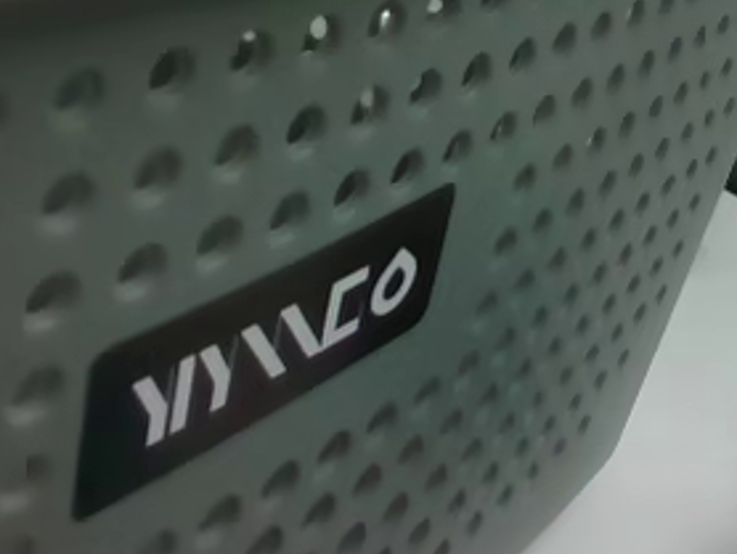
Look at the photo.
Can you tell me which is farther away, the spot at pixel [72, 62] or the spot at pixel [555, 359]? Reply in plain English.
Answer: The spot at pixel [555, 359] is deeper.
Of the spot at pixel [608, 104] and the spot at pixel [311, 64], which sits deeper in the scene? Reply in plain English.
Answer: The spot at pixel [608, 104] is deeper.
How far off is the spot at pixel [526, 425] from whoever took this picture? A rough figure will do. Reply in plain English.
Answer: Depth: 0.26 meters.
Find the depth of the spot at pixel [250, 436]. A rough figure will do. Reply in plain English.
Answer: It's about 0.19 meters away.
